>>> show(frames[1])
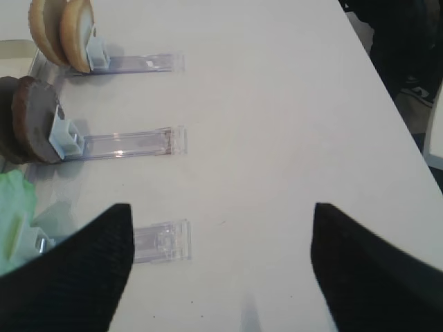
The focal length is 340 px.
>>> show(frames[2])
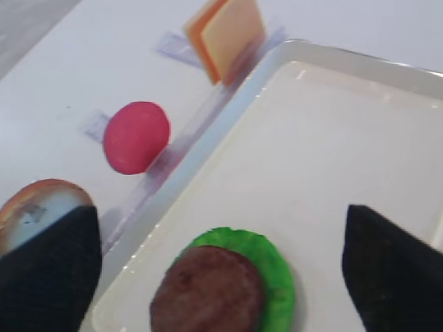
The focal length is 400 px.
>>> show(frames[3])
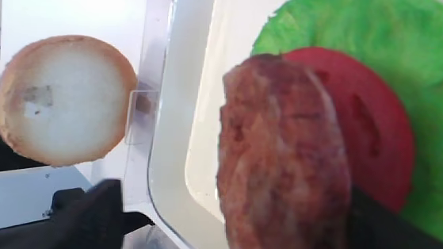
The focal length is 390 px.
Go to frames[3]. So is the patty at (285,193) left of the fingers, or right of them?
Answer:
right
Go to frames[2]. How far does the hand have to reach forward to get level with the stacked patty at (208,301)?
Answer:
roughly 14.3 cm
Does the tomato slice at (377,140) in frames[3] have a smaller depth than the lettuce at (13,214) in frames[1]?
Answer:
yes
